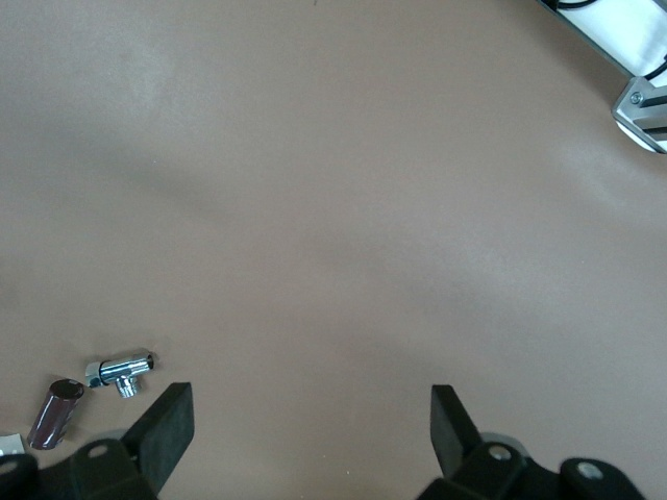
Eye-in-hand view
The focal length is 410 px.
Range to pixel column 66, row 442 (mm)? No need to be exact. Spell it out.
Four hundred twelve millimetres.
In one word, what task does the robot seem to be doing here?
Grasping
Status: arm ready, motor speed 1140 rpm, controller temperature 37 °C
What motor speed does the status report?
1140 rpm
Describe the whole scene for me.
The camera looks at a plain beige-brown surface that is mostly empty. A shiny metal fitting and a dark brown cylinder lie near the left gripper finger, with a bit of something whitish at the left edge. Black gripper fingers show at the bottom, and part of a metal-framed device with black cables shows in the top right corner.
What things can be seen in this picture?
A shiny metal fitting, a dark brown cylinder, part of a small whitish object, two black gripper fingers and part of a metal-framed device with black cables are in view.
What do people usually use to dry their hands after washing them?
A towel
